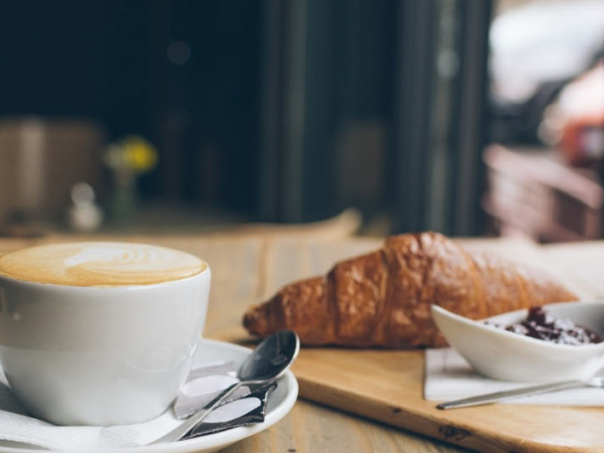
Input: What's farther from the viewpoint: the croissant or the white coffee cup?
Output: The croissant, by depth.
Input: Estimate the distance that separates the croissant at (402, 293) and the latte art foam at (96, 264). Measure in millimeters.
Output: ~214 mm
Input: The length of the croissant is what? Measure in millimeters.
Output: Roughly 174 mm at its longest.
